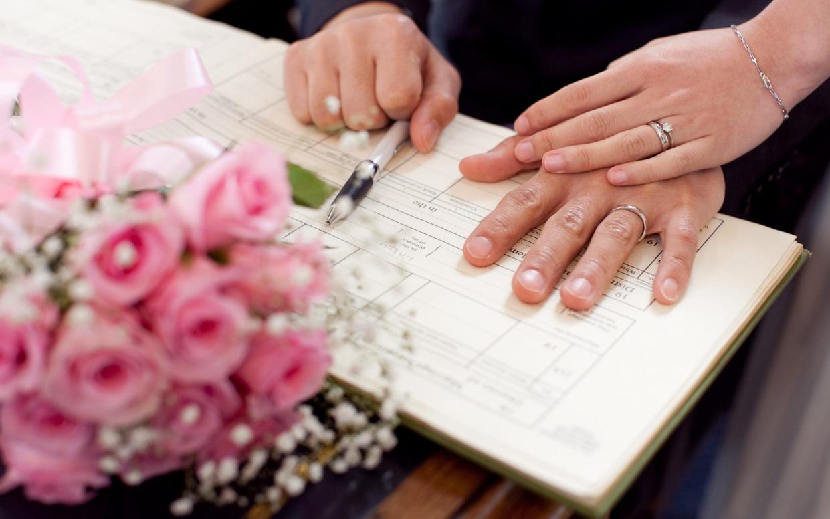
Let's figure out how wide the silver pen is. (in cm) 1.2 centimetres
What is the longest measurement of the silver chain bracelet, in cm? 6.3 centimetres
